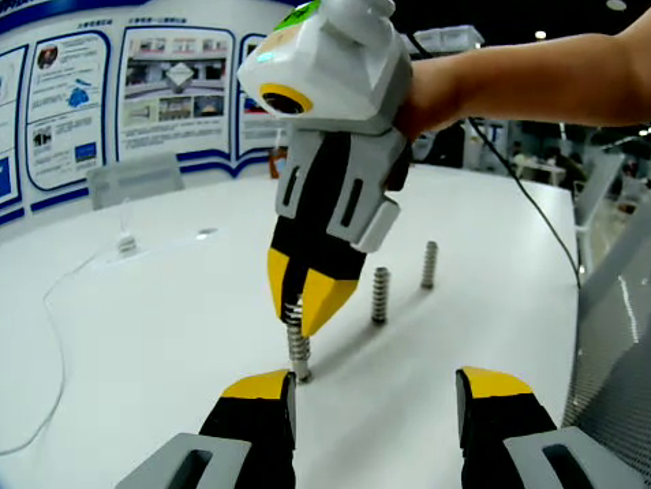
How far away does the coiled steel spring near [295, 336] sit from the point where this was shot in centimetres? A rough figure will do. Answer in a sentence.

The estimated depth of the coiled steel spring near [295, 336] from the camera is 19 centimetres.

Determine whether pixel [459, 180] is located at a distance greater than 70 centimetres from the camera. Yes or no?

yes

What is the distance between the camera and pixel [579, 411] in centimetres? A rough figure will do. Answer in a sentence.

Relative to the camera, pixel [579, 411] sits at a depth of 15 centimetres.

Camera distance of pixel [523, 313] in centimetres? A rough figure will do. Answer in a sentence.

Pixel [523, 313] lies at roughly 26 centimetres from the camera.

